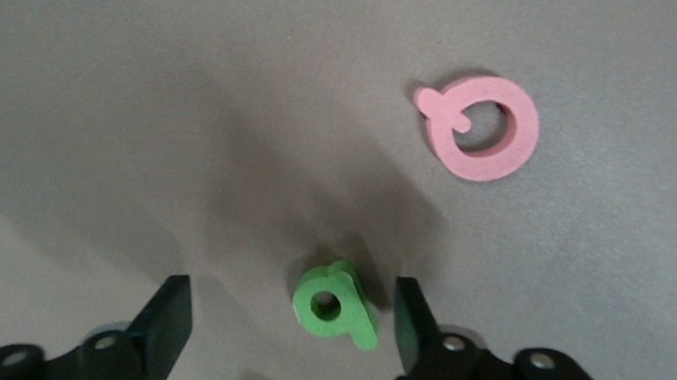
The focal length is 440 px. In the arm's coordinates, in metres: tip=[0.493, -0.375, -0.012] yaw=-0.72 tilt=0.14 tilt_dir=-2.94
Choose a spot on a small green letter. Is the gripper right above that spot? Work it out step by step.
Small green letter: pixel (335, 305)
Going straight down, the gripper lands at: (292, 308)
Offset right in the picture: about 0.016 m
Offset up in the picture: about 0.005 m
Picture right, in the arm's axes = (cos(yaw), sin(yaw)) = (cos(-0.72), sin(-0.72)) = (0.752, -0.659)
Picture up, in the arm's axes = (-sin(yaw), cos(yaw)) = (0.659, 0.752)
Move = offset right * picture right + offset up * picture up = 0.016 * (0.752, -0.659) + 0.005 * (0.659, 0.752) = (0.015, -0.007) m
New position = tip + move = (0.493, -0.375) + (0.015, -0.007) = (0.508, -0.382) m
Length of the move = sqrt(0.015^2 + (-0.007)^2) = 0.017 m
Lined up (within 0.02 m)? 0.017 < 0.02, so yes
